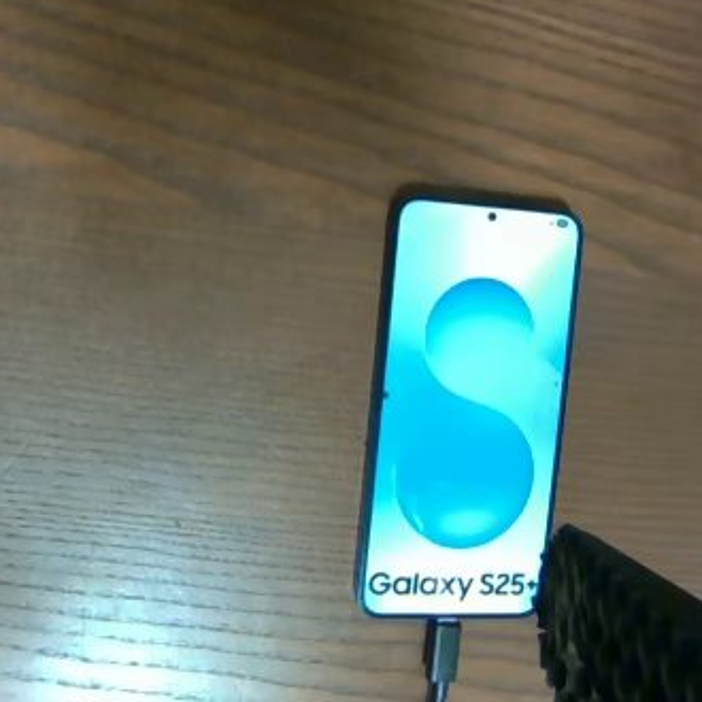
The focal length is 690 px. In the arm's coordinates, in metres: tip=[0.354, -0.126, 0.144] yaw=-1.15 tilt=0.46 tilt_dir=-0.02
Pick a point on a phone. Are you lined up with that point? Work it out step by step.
Phone: pixel (486, 245)
Where the gripper would land: (158, 395)
Offset right in the image ≈ 0.119 m
Offset up in the image ≈ 0.055 m
Image right, in the arm's axes = (cos(yaw), sin(yaw)) = (cos(-1.15), sin(-1.15)) = (0.408, -0.913)
Image up, in the arm's axes = (-sin(yaw), cos(yaw)) = (0.913, 0.408)
Move = offset right × image right + offset up × image up = 0.119 × (0.408, -0.913) + 0.055 × (0.913, 0.408) = (0.099, -0.086) m
Goal = tip + move = (0.354, -0.126) + (0.099, -0.086) = (0.453, -0.212) m
Distance to move = √(0.099² + (-0.086)²) = 0.131 m
Lined up (within 0.02 m)? 0.131 ≥ 0.02, so no
